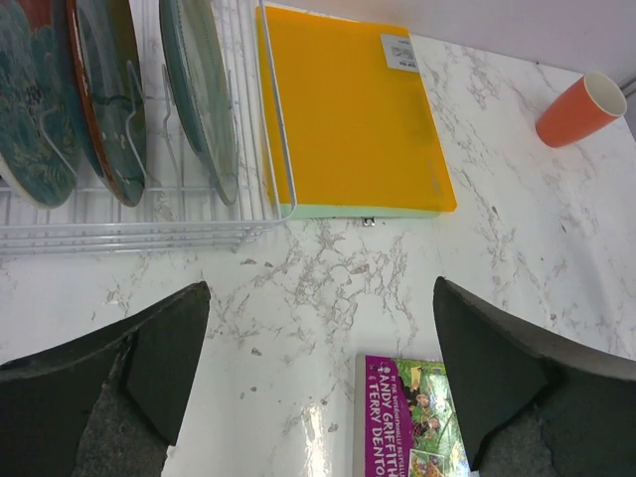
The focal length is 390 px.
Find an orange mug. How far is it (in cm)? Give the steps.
Pixel: (579, 109)
Endpoints: (566, 90), (592, 133)
Size in pixels = sqrt((592 - 566)^2 + (133 - 90)^2) = 50 px
Real size ≈ 7.8 cm
Depth = focal length * real size / size in pixels = 390 * 7.8 / 50 = 60.8 cm
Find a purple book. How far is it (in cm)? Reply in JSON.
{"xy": [412, 417], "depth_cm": 37.7}
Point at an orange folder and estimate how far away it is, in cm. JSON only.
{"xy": [348, 109], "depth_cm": 50.7}
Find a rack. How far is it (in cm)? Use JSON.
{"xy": [129, 238], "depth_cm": 37.0}
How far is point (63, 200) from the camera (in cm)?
31.7
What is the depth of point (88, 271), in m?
0.35
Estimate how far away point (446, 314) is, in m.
0.13
